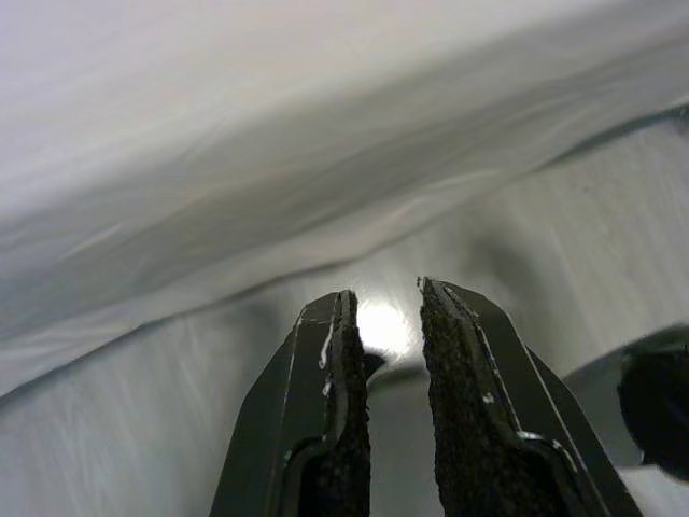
Find the real distance, not the image one, between point (x=104, y=181) and point (x=44, y=176). Reply in plain English.
Answer: Around 3.1 centimeters, point to point.
What's the depth of point (x=296, y=186) in this frame? Reply in plain English.
Answer: It's about 25.7 centimeters away.
Please verify whether the lens is less than 10 centimeters from point (x=44, y=176). True or false?
Answer: False.
Can you tell how far point (x=104, y=181) is from the camera? Reply in plain English.
Answer: The camera is 22.5 centimeters from point (x=104, y=181).
what is distance of point (x=352, y=111) to the camera
Reply in plain English.
Answer: Point (x=352, y=111) sits about 23.2 centimeters away.
Quick one: depth of point (x=601, y=64)? Reply in plain English.
Answer: Close to 27.6 centimeters.
i need the depth for point (x=487, y=307)
Reply in plain English.
Answer: It's roughly 8.2 centimeters from the lens.
